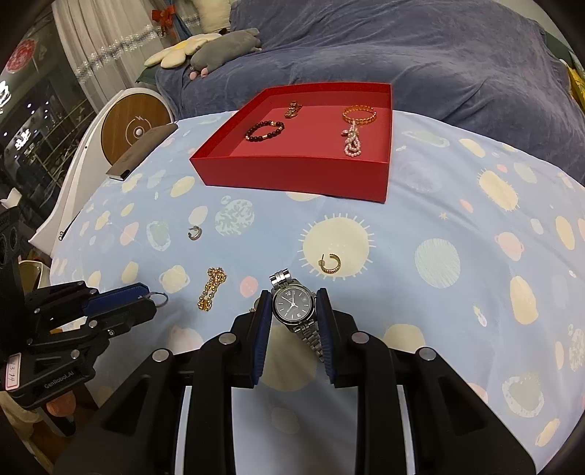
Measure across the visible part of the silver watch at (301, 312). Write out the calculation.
Actual size ≈ 2.2 cm
Endpoints: (287, 328), (315, 299)
Apparent size = √((315 − 287)² + (328 − 299)²) = 40 px
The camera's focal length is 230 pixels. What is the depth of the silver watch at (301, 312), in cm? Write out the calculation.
Depth = focal length × actual size / apparent size = 230 × 2.2 / 40 = 12.7 cm
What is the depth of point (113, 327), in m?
0.100
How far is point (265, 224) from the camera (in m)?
0.230
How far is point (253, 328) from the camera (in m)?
0.085
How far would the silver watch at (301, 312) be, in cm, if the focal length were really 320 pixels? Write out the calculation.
Depth = focal length × actual size / apparent size = 320 × 2.2 / 40 = 17.6 cm
